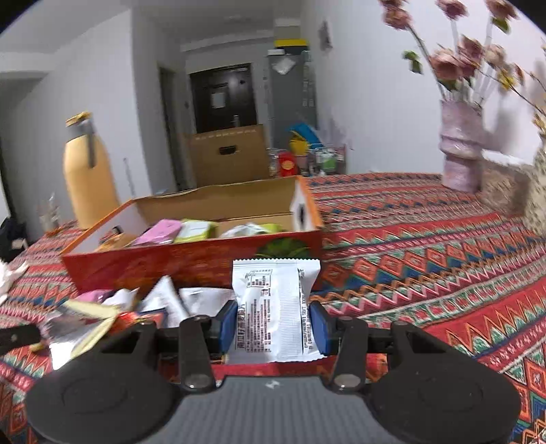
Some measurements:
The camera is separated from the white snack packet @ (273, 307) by 0.13 metres.
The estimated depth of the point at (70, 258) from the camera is 0.24 metres.
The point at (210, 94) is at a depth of 3.97 metres.
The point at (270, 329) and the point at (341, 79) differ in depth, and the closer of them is the point at (270, 329).
